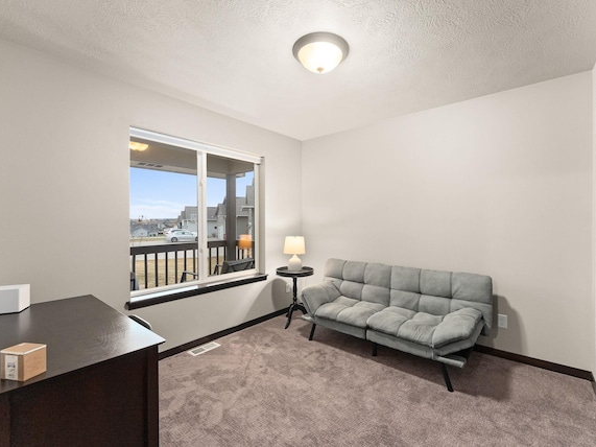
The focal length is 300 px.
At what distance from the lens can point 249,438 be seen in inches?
72.3

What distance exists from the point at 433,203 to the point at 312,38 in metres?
2.11

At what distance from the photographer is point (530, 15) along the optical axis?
1.72 metres

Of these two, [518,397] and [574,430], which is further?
[518,397]

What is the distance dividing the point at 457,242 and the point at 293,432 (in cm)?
232

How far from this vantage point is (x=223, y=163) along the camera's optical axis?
374 centimetres

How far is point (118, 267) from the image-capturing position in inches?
105

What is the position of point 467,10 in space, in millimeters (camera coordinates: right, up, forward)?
(983, 1232, 1704)

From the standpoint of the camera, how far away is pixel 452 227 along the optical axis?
3.07 meters

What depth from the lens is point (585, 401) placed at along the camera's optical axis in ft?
6.73

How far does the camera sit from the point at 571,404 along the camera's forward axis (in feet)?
6.65

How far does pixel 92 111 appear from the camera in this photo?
2529 millimetres

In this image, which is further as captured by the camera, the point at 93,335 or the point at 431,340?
the point at 431,340

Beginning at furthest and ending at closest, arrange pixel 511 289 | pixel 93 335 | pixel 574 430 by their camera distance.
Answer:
pixel 511 289 → pixel 574 430 → pixel 93 335

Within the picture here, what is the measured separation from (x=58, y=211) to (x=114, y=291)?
77 centimetres

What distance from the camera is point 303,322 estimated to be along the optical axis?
12.6 feet

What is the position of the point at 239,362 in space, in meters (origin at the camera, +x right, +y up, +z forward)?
(-0.53, -1.27, 2.78)

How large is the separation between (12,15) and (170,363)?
8.95 ft

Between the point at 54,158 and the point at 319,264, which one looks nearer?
the point at 54,158

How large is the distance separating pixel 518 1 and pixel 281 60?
1.50 meters

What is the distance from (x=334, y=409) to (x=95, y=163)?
104 inches

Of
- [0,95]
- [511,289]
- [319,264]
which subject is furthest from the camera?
[319,264]

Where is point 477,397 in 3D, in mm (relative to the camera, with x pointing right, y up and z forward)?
(1317, -1273, 2148)
